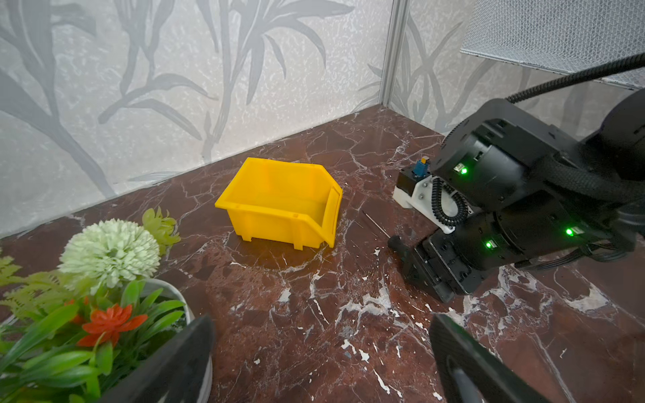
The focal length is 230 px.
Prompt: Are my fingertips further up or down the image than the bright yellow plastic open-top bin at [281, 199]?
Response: down

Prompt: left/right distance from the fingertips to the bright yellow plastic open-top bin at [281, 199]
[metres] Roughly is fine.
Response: left by 0.08 m

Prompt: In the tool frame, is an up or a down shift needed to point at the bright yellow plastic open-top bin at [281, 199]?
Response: down

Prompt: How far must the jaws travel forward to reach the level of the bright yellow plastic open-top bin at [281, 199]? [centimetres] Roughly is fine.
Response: 34 cm

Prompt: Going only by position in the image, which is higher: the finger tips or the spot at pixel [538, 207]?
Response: the spot at pixel [538, 207]

